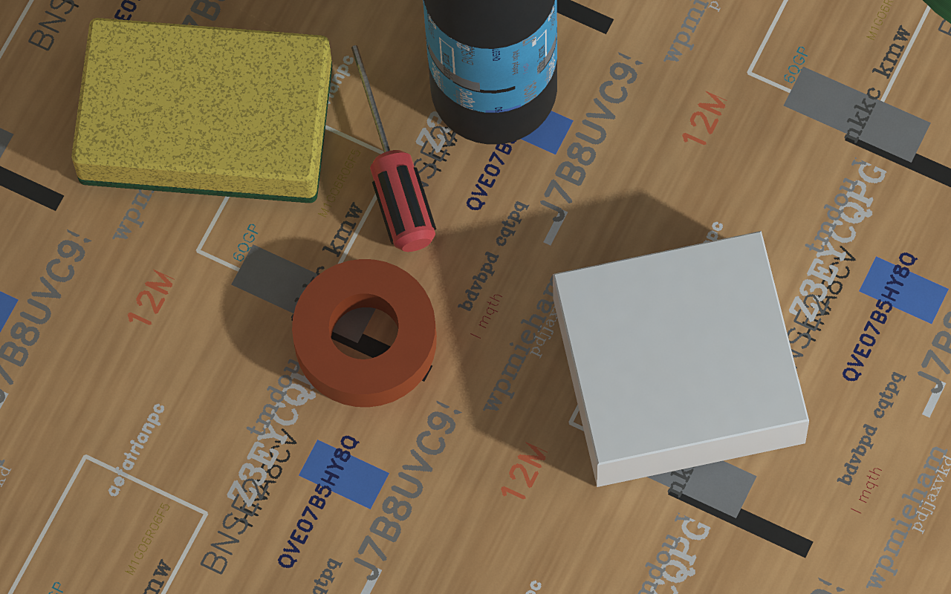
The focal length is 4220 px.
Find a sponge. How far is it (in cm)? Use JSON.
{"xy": [203, 110], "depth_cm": 195.8}
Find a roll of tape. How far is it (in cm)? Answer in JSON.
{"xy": [347, 296], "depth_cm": 193.9}
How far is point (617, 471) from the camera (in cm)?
190.9
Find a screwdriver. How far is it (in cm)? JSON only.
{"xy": [398, 186], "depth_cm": 195.4}
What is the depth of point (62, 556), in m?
1.920
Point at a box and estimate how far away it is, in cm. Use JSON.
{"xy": [680, 358], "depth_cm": 190.8}
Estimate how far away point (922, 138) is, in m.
1.979
